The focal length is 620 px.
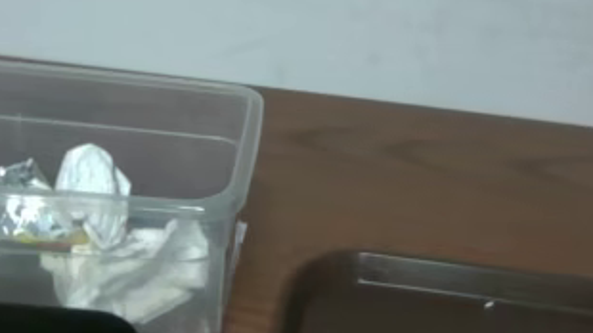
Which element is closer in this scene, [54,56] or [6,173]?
[6,173]

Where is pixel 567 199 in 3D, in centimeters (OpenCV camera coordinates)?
(21.5, 2.7, 48.0)

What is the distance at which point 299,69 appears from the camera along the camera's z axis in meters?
0.613

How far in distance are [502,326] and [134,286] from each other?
20.5cm

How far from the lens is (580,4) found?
0.553 m

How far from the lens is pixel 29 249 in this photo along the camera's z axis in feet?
0.924

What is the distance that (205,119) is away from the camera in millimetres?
377

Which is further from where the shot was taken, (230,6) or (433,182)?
(230,6)

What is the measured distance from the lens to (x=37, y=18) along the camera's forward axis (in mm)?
619

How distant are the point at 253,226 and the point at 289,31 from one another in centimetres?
24.4

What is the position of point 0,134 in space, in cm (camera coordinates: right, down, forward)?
(-18.0, -1.9, 39.1)

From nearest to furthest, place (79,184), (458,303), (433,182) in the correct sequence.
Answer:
(79,184)
(458,303)
(433,182)

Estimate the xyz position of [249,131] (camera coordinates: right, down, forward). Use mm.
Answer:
(-24, -18, 326)

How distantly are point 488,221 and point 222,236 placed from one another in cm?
24.0

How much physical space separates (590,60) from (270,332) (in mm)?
423

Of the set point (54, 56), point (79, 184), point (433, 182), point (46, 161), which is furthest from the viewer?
point (54, 56)

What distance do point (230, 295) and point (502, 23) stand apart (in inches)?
14.67

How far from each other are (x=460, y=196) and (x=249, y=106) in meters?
0.203

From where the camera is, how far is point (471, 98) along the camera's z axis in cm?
60.5

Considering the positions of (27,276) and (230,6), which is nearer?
(27,276)

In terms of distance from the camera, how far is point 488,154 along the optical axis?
53.5cm

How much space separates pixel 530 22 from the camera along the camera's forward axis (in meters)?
0.565

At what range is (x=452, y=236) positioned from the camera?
42.5 centimetres
